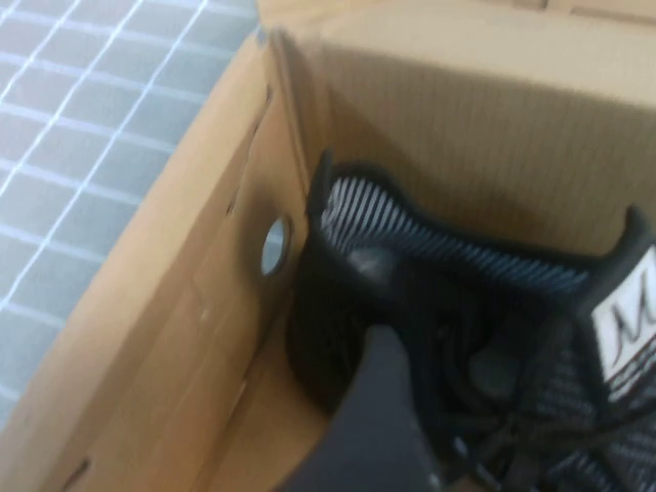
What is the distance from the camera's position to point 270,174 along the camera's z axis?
0.819ft

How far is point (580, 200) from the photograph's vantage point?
225 millimetres

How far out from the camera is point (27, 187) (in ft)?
1.19

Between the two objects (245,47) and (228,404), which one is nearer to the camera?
(245,47)

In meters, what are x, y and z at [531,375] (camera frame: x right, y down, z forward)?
(0.057, 0.033, 0.166)

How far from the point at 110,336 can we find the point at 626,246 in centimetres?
13.9

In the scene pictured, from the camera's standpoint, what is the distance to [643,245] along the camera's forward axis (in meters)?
0.15

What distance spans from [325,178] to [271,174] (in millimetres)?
57

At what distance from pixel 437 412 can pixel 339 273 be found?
0.05 meters

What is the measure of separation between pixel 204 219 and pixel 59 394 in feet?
0.23

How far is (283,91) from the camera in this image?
23.4 cm

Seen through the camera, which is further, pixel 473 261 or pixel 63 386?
pixel 473 261

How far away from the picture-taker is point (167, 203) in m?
0.19

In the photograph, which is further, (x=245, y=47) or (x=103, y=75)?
(x=103, y=75)

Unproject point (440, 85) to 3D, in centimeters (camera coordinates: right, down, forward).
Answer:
(4.1, -5.6, 20.8)

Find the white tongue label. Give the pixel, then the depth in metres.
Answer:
(625, 327), 0.157 metres

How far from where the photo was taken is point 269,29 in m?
0.22

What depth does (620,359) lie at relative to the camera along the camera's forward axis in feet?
0.53
